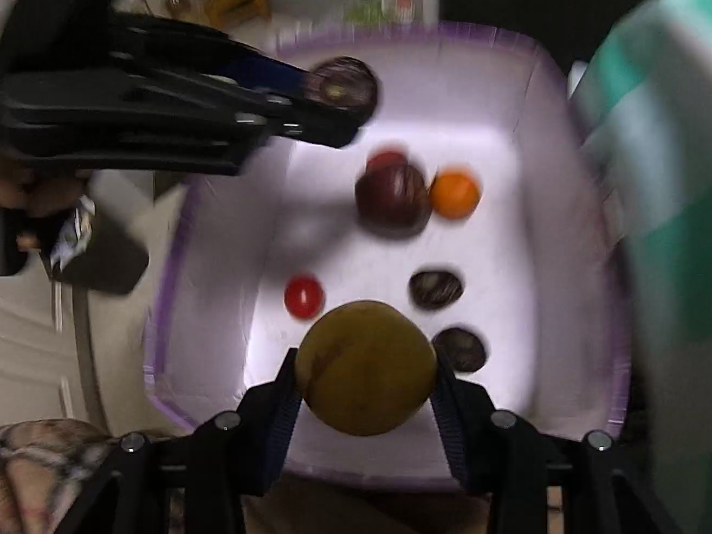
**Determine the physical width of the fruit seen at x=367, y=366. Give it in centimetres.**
About 4.5 cm.

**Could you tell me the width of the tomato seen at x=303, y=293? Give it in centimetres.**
About 3.2 cm, judging by the image.

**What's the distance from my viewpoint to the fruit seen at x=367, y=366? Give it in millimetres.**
Approximately 102 mm.

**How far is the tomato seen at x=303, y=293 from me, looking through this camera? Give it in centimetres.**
Roughly 25.4 cm.

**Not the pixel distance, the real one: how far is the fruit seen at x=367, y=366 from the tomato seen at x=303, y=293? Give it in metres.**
They're about 0.161 m apart.

